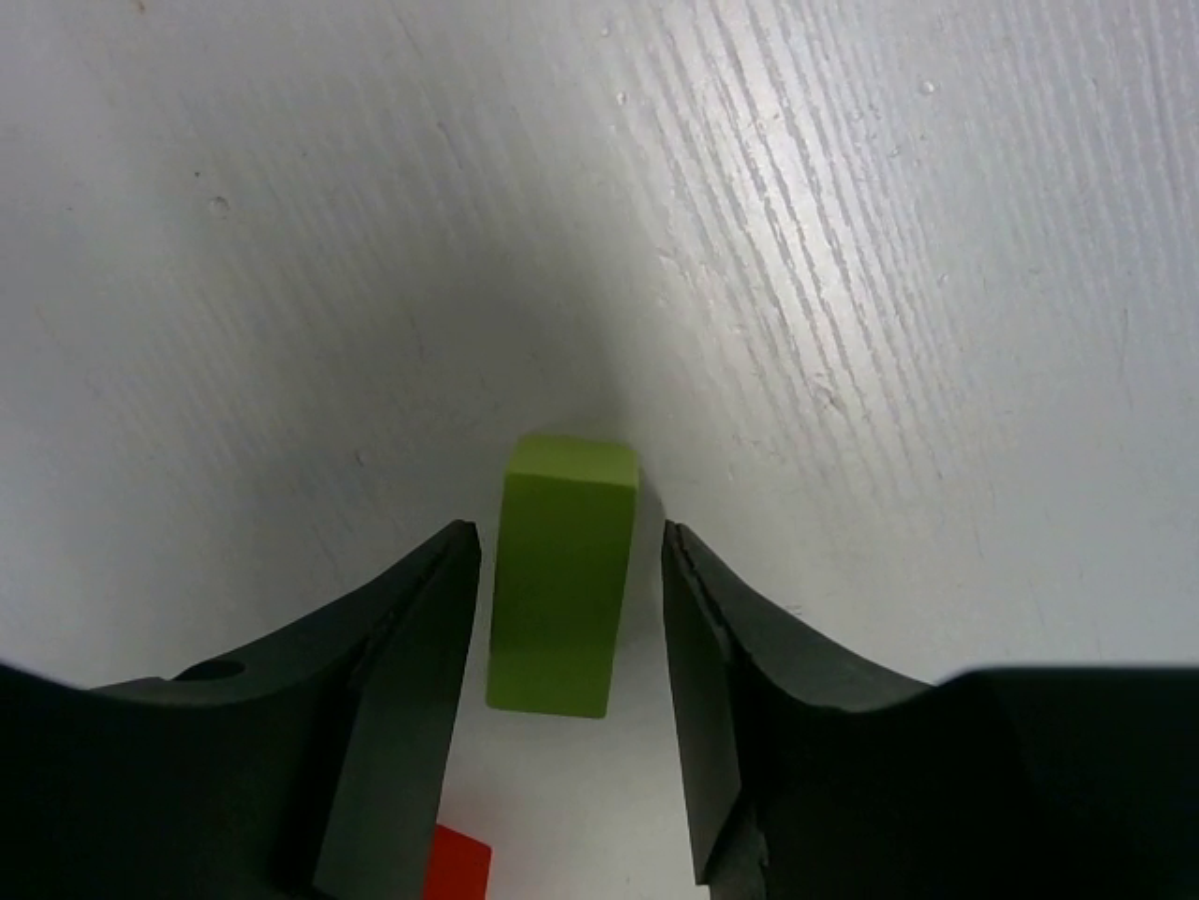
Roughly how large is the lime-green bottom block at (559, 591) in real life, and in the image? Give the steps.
Real size ~ 5.6 cm
Endpoints: (546, 711), (576, 439)
Size in the image = sqrt((576 - 546)**2 + (711 - 439)**2) = 274 px
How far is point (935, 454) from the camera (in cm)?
15.4
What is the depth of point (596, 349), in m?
0.147
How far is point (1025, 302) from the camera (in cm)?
14.4
